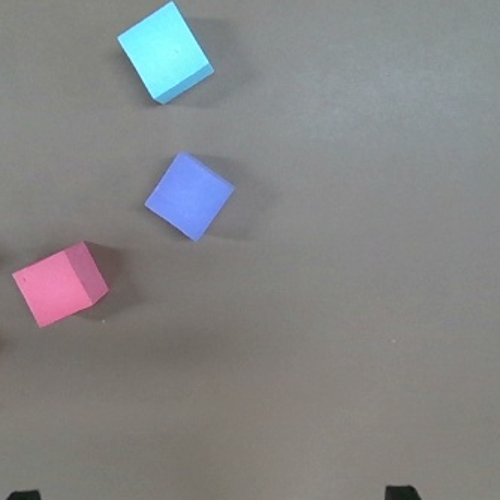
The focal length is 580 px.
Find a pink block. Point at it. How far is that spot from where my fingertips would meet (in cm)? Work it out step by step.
Where the fingertips would meet: at (215, 497), depth ≈ 16.4 cm
Pink block: at (62, 285), depth ≈ 55.6 cm
Ahead = object depth − fingertip depth = 55.6 − 16.4 = 39.2 cm
Right of the fingertips ≈ -17.3 cm
Down from the fingertips ≈ -6.1 cm
Distance = √(ahead² + right² + down²) = √(39.2² + (-17.3)² + (-6.1)²) = 43.3 cm
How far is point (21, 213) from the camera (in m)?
0.601
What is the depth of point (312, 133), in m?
0.574
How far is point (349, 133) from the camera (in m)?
0.572
